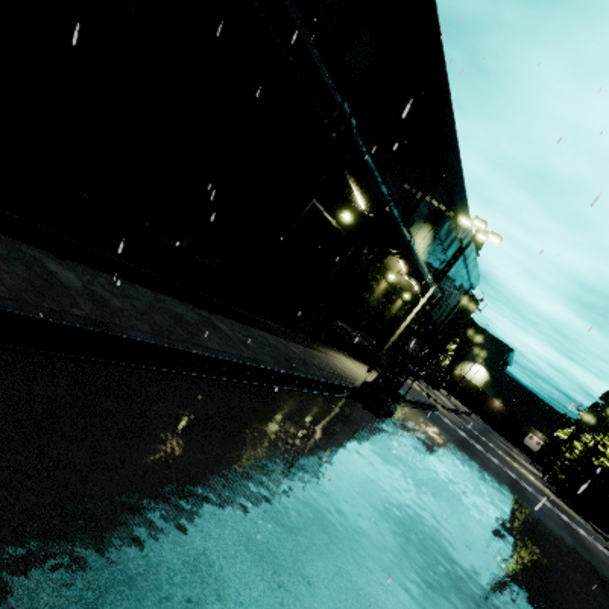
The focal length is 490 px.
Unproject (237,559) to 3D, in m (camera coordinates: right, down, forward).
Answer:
(-0.67, 2.56, 4.95)

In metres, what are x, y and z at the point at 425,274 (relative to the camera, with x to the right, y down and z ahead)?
(6.37, -1.59, 25.53)

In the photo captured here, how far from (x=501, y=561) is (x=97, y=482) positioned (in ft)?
36.9

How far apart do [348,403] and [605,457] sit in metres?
43.4

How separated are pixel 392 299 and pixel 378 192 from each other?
1373 cm

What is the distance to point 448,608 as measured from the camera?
7.51m

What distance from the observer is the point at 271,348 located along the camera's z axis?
1417 cm

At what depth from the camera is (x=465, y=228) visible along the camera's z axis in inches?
1182

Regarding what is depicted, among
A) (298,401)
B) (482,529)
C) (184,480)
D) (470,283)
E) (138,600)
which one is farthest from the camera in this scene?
(470,283)

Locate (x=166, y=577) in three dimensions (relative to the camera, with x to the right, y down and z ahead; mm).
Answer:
(-1144, 2263, 4070)

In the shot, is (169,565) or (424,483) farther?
(424,483)

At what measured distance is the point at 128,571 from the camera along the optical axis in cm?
385

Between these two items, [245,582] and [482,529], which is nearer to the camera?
[245,582]

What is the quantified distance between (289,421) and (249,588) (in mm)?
5506

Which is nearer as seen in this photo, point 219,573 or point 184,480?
point 219,573

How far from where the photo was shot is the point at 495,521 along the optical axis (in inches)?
635

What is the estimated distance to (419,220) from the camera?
2482 cm

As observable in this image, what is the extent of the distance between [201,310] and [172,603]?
8.80 m

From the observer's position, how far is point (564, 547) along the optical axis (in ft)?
71.4

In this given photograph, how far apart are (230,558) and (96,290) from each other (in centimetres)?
508

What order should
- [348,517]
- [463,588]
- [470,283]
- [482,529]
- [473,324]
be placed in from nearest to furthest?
[348,517] < [463,588] < [482,529] < [470,283] < [473,324]

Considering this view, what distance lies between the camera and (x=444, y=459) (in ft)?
66.6

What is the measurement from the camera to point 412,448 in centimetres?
1736
